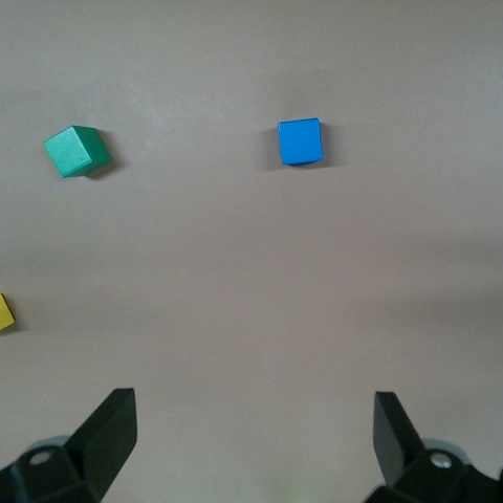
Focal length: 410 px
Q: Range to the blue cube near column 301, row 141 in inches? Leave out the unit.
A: 18.9
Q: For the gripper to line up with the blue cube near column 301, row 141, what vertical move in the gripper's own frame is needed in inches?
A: up: 6.1
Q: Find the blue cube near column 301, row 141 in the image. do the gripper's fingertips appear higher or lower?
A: lower
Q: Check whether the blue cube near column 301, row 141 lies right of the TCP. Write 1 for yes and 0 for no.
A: 1
